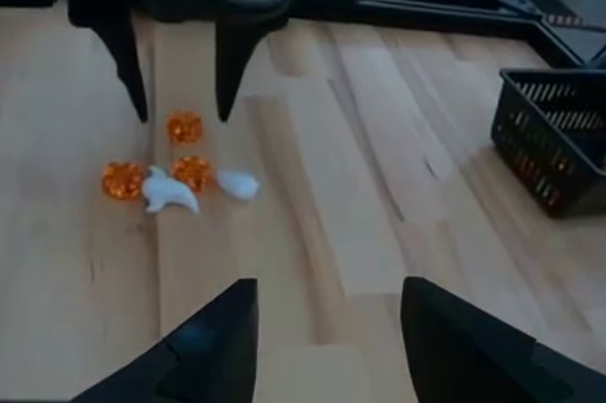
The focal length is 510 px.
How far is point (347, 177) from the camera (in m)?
0.328
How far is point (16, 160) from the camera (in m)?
0.283
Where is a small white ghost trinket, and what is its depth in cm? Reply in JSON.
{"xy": [239, 185], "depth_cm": 29.9}
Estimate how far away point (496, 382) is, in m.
0.067
